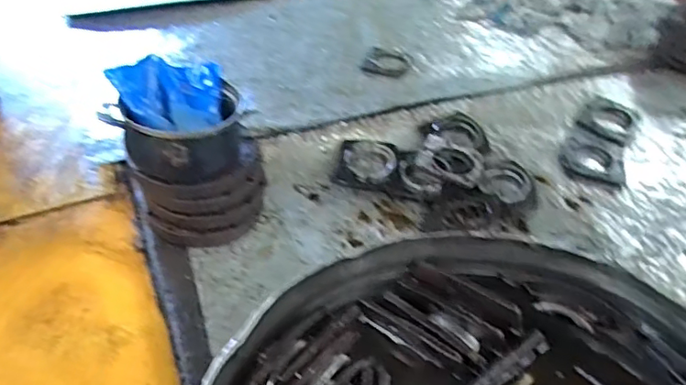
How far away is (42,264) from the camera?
1.224 m

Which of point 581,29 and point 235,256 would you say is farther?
point 581,29

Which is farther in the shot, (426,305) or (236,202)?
(236,202)

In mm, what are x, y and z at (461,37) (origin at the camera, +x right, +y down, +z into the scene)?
(396, -518, 1943)

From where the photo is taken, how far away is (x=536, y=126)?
5.113ft

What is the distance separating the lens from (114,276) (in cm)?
119.9

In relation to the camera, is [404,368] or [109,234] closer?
[404,368]

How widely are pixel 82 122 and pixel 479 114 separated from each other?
106.3 cm

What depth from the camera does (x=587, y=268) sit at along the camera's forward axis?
2.259 feet

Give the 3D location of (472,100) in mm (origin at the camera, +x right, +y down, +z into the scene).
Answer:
(351, -250, 1578)

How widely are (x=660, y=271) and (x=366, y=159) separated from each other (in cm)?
67.3

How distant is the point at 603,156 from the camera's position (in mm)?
1462

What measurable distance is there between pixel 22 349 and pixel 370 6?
1523 millimetres

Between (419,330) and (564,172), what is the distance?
2.957 feet

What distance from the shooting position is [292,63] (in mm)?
1790

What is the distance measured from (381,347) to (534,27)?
1.618 metres

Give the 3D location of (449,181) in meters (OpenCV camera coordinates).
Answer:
(0.247, -0.026, 1.345)

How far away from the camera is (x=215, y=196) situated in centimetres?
113.7

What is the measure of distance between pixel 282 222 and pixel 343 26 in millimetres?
939

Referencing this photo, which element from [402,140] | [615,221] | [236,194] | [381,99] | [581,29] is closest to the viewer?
[236,194]

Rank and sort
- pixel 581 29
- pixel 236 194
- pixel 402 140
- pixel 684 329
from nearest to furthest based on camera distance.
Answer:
pixel 684 329 → pixel 236 194 → pixel 402 140 → pixel 581 29

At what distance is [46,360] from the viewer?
105.2 centimetres

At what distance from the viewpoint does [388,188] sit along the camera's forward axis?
1.353 metres
